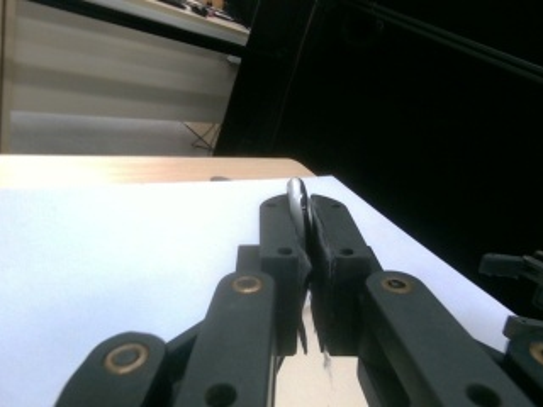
> Out of pixel (114, 387) and pixel (453, 290), which one is the farther away?
pixel (453, 290)
> Which of pixel (375, 302) and pixel (77, 19) is at the greater distance from the camera?
pixel (77, 19)
> What's the z-distance of pixel (116, 112) from the camera? Measure in cm. Leave out the unit.
148.0
> I'd like to know the distance between pixel (114, 387) and pixel (116, 112). Measure in cm. Leave out the unit.
160.3
